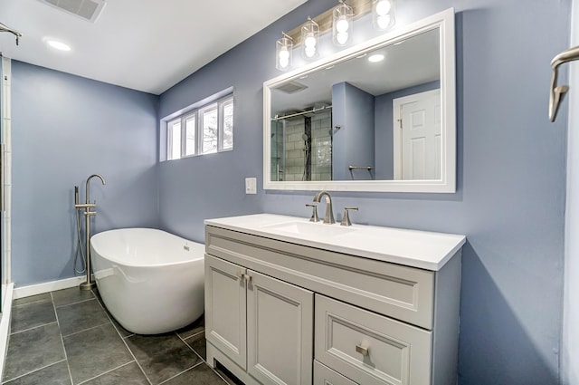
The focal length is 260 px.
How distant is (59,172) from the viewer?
110 inches

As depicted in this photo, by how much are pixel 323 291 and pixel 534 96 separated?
109 cm

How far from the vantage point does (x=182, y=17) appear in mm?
1875

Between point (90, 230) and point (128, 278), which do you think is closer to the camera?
point (128, 278)

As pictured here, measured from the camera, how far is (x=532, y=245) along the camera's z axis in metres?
1.00

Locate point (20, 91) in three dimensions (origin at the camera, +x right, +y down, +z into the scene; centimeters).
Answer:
(-263, -99, 257)

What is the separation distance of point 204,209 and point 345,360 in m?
2.11

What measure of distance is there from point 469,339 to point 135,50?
10.2 feet

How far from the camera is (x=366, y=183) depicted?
1456 mm

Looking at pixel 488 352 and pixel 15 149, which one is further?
pixel 15 149

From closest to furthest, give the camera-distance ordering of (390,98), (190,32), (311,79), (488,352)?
(488,352)
(390,98)
(311,79)
(190,32)

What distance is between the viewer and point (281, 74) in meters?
1.89

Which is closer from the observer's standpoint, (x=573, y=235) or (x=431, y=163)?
(x=573, y=235)

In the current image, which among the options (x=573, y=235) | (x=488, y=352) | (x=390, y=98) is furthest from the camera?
(x=390, y=98)

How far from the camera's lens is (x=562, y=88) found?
0.59 metres

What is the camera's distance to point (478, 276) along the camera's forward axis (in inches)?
43.9

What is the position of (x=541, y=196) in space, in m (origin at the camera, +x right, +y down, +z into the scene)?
(0.94, 0.01, 0.98)

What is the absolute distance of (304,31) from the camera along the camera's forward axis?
5.38ft

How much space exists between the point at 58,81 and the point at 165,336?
111 inches

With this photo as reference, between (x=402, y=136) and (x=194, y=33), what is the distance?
71.0 inches

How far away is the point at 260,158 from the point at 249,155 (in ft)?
0.48

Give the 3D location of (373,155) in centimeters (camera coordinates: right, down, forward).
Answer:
(46, -20, 144)

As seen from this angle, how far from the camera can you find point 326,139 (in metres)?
1.66
